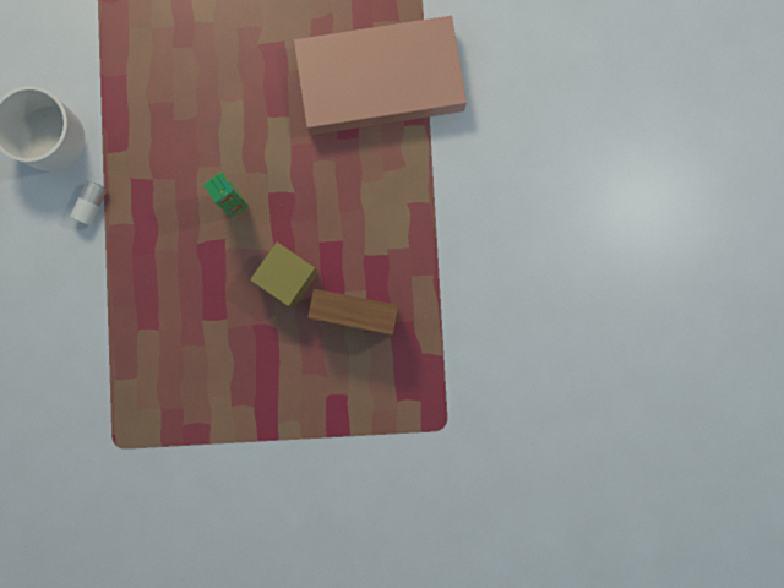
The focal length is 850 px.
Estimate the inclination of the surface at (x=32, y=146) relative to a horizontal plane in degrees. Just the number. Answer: 0
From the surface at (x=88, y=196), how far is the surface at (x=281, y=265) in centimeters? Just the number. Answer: 25.5
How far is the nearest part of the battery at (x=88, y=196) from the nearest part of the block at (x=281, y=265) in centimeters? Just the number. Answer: 21.5
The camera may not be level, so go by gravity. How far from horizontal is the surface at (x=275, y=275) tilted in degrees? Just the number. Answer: 0
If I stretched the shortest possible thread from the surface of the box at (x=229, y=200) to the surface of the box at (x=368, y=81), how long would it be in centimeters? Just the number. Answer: 11.2
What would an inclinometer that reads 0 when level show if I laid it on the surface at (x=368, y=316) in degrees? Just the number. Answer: 0
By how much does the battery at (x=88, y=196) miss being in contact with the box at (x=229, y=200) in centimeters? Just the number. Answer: 13.8
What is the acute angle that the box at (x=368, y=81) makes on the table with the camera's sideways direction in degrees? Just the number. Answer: 9
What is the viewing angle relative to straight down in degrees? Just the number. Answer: 4
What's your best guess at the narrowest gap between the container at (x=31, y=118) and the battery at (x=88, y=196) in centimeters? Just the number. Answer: 3.4
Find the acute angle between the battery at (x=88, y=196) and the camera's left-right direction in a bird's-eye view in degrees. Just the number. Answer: 66
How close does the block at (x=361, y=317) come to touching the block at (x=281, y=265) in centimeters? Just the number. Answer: 1.5
